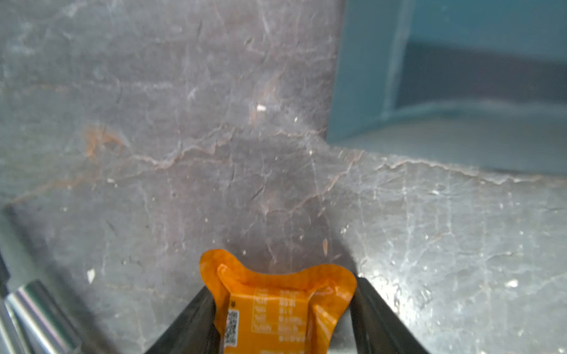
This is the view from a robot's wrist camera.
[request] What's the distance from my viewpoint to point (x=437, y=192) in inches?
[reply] 4 inches
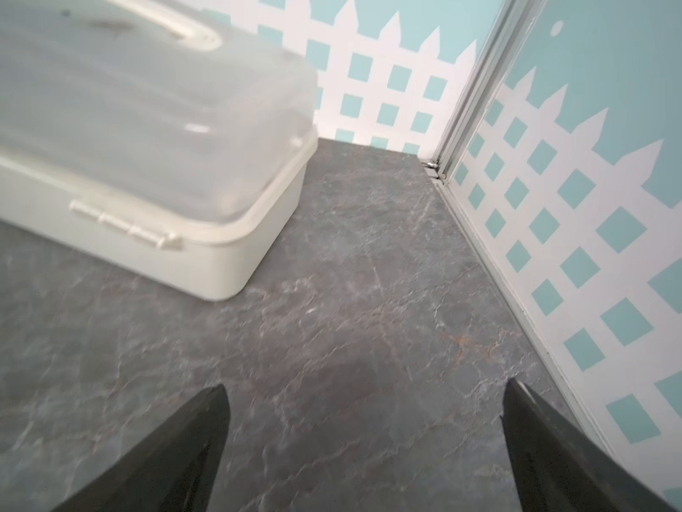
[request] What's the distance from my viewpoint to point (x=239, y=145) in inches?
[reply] 6 inches
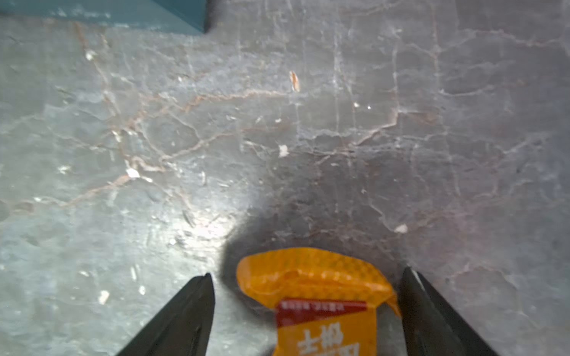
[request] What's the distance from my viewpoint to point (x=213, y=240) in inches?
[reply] 4 inches
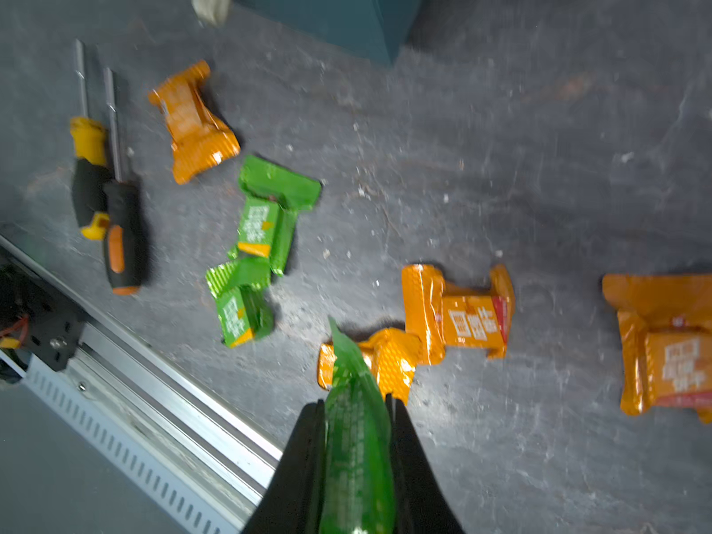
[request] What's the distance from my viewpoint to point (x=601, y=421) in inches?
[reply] 8 inches
